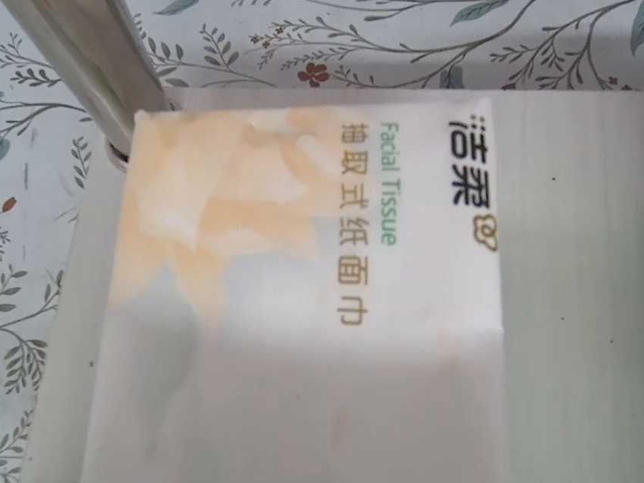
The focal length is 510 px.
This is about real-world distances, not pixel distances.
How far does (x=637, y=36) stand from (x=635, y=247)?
153 millimetres

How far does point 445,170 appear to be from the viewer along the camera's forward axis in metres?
0.115

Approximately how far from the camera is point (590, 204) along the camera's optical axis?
165mm

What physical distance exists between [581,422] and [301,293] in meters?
0.091

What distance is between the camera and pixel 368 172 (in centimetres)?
11.5

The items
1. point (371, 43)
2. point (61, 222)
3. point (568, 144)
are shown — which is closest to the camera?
point (568, 144)

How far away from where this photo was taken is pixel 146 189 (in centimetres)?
11.6

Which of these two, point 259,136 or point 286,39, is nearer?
point 259,136

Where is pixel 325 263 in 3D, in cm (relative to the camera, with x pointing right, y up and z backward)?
(0.0, -0.5, -10.8)

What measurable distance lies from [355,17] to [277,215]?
20.7 cm

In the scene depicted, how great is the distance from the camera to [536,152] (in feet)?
0.568

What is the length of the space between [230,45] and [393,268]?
8.60 inches

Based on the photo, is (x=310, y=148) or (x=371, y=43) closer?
(x=310, y=148)

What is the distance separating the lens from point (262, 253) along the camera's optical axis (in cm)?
10.9

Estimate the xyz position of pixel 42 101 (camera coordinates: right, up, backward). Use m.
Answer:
(-0.153, 0.070, -0.284)

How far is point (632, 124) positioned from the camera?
0.175m

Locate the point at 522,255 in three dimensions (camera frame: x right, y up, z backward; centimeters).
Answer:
(6.0, -0.5, -16.0)

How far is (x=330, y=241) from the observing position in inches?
4.33

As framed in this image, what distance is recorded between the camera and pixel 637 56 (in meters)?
0.263

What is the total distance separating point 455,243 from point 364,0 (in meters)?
0.219

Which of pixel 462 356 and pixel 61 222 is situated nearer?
pixel 462 356

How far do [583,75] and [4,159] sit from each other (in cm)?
29.2

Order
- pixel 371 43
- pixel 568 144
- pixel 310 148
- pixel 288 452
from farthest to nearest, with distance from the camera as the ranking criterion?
1. pixel 371 43
2. pixel 568 144
3. pixel 310 148
4. pixel 288 452
